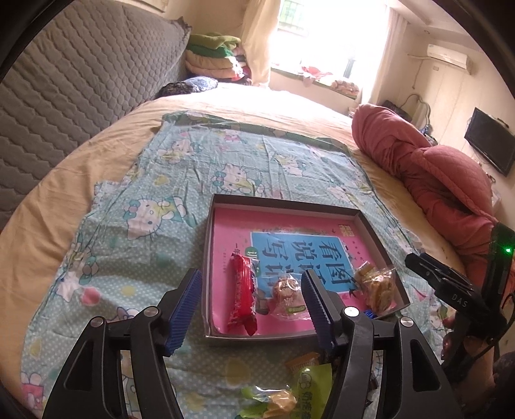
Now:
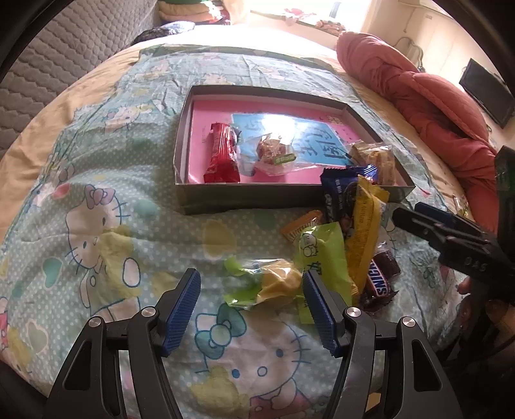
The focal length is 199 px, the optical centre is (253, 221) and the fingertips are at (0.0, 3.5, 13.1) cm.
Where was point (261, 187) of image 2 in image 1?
[274, 339]
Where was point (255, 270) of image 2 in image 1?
[263, 398]
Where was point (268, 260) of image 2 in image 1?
[273, 390]
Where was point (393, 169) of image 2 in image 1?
[392, 293]
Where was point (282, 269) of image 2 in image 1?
[283, 399]
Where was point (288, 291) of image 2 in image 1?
[286, 412]
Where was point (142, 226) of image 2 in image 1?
[176, 360]
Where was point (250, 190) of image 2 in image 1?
[265, 341]
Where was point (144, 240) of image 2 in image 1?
[179, 370]
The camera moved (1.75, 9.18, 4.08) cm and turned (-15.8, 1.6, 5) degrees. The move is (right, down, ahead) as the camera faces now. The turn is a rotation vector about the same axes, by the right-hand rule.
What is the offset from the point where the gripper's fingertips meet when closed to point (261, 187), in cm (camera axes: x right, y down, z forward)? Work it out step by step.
In image 1: (274, 339)
Lens distortion: too large to triangulate
Estimated depth ≈ 15.8 cm
Right of the camera = (x - centre x) · depth / focal length = (261 - 253) · 15.8 / 199 = 0.6 cm
Down from the camera = (y - centre y) · depth / focal length = (187 - 221) · 15.8 / 199 = -2.7 cm
From the fingertips = (right, down, depth) - fingertips = (0.6, -2.7, 15.8) - (0.0, 3.5, 13.1) = (0.6, -6.2, 2.7) cm
Would the fingertips close on that exact spot? no
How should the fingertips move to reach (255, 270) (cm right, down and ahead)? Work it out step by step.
In image 1: (263, 398)
Lens distortion: too large to triangulate
Estimated depth ≈ 13.4 cm
Right of the camera = (x - centre x) · depth / focal length = (255 - 253) · 13.4 / 199 = 0.1 cm
Down from the camera = (y - centre y) · depth / focal length = (270 - 221) · 13.4 / 199 = 3.3 cm
From the fingertips = (right, down, depth) - fingertips = (0.1, 3.3, 13.4) - (0.0, 3.5, 13.1) = (0.1, -0.2, 0.3) cm
Would the fingertips close on that exact spot? yes
